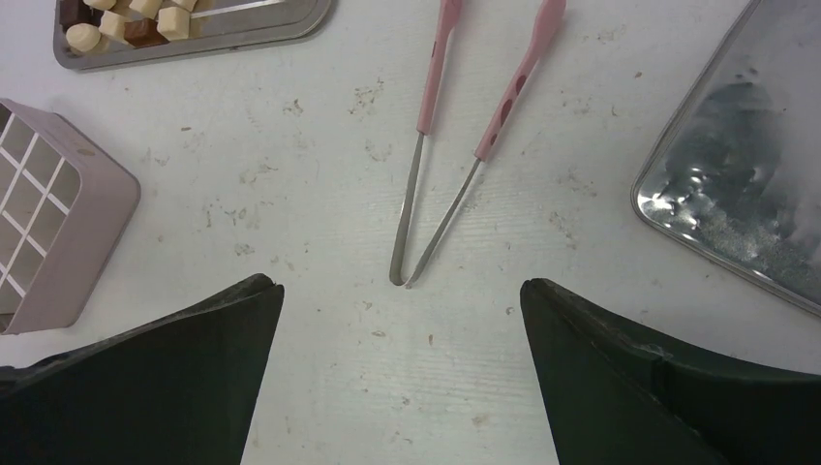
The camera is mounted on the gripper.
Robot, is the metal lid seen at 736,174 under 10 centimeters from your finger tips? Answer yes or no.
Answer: No.
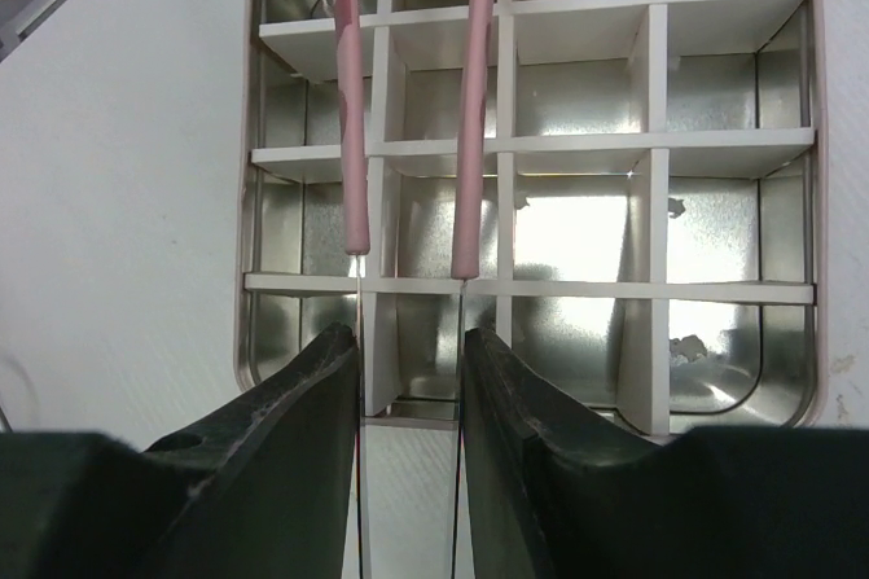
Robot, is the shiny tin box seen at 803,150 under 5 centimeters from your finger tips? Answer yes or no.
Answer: No.
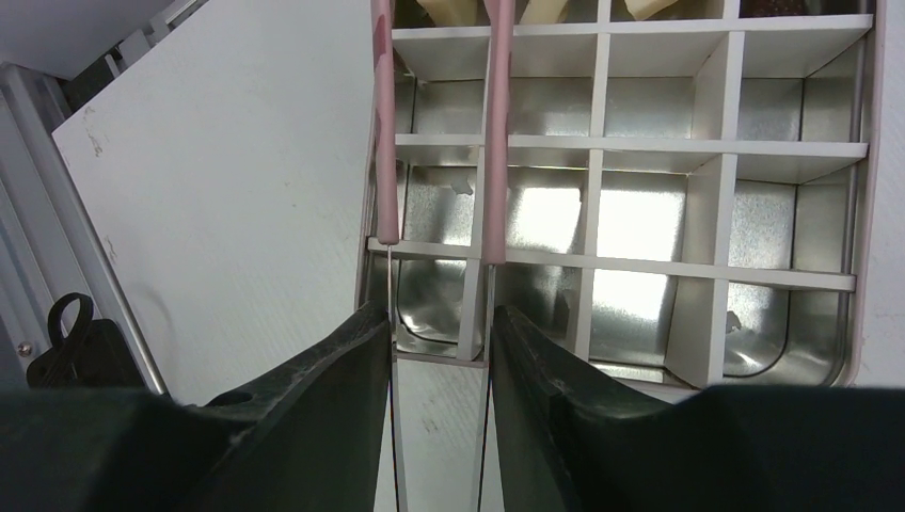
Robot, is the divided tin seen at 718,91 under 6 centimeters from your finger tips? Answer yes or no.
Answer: No.
